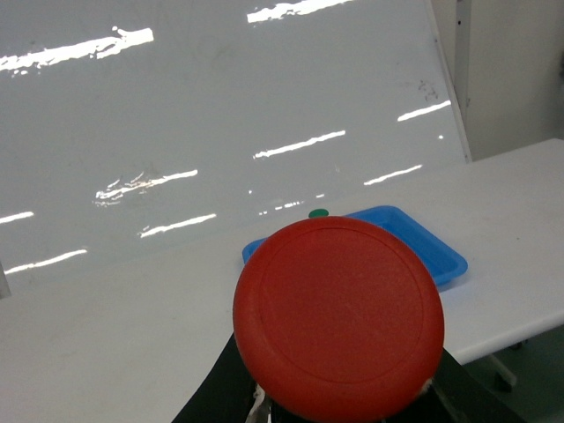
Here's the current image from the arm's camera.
Need depth of the spot at (93, 216) from the camera.
(a) 0.791 m
(b) 1.421 m
-> a
In this picture, how far from the camera is the spot at (416, 70)?
(a) 0.294 m
(b) 0.907 m
(c) 0.516 m
-> b
Let me check the distance from the spot at (346, 228) to the spot at (187, 155).
(a) 0.564 m
(b) 1.131 m
(c) 1.602 m
(d) 0.799 m
-> d
